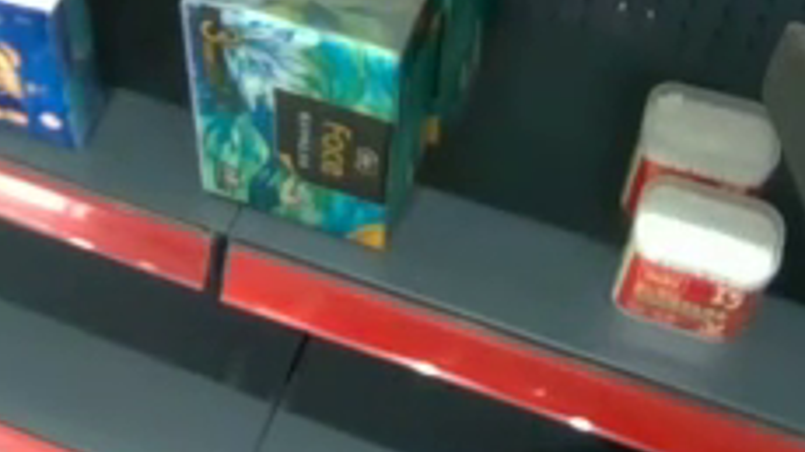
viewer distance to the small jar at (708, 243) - 65.8 cm
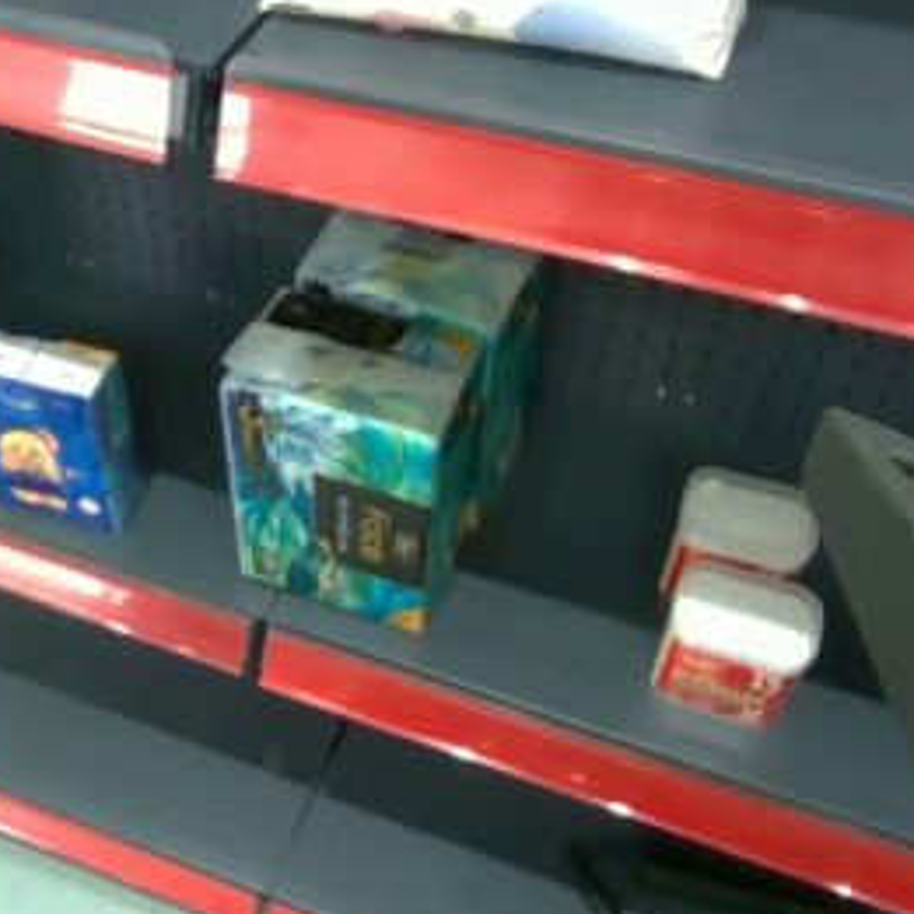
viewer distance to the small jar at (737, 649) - 65.9 cm
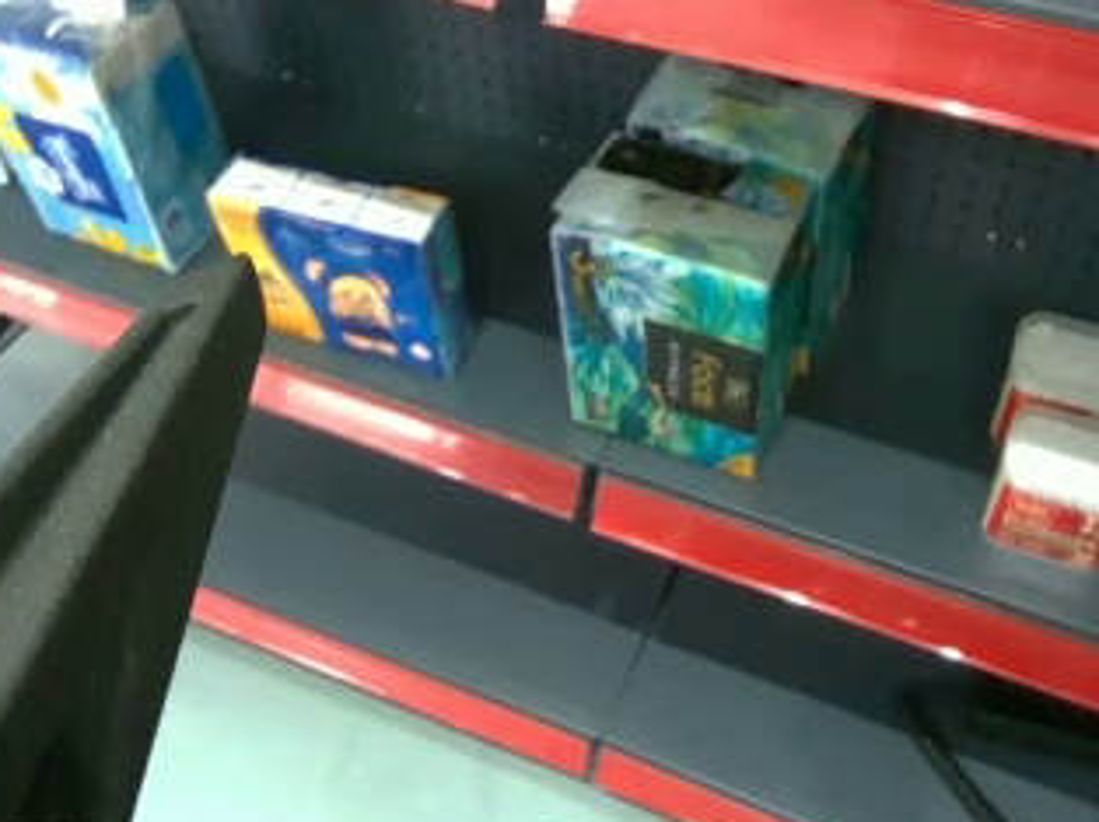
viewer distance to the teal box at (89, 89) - 73.0 cm
